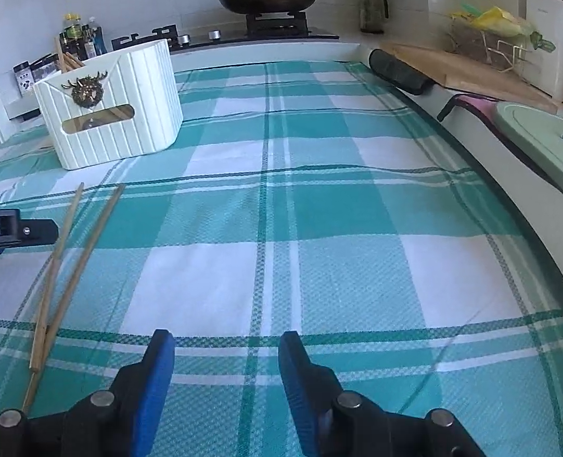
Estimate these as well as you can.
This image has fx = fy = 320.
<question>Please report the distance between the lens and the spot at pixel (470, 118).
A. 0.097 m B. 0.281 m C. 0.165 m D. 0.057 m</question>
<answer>B</answer>
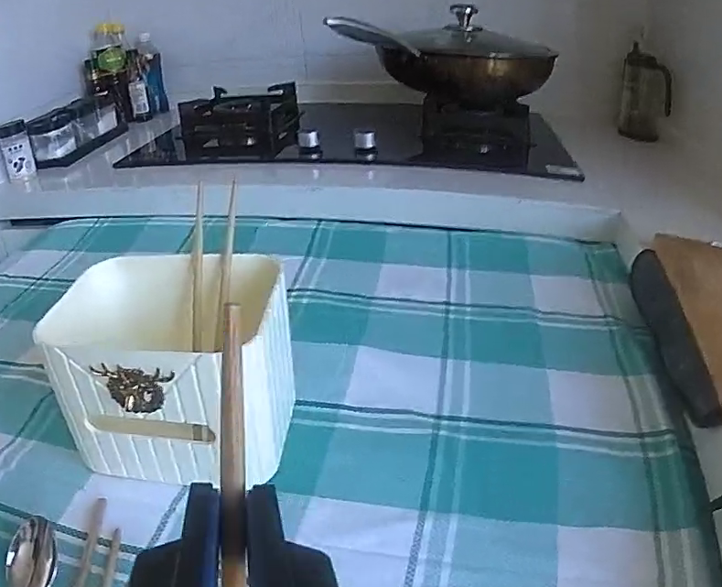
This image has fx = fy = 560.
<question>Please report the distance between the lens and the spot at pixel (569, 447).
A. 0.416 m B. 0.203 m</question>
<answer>A</answer>
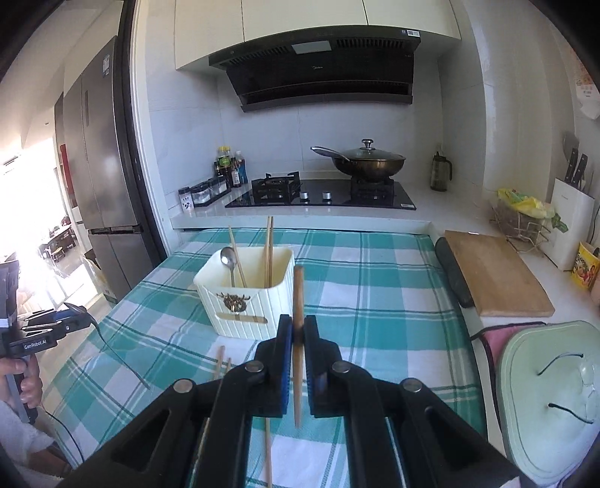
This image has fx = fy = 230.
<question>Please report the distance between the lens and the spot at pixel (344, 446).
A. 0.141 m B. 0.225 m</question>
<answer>B</answer>
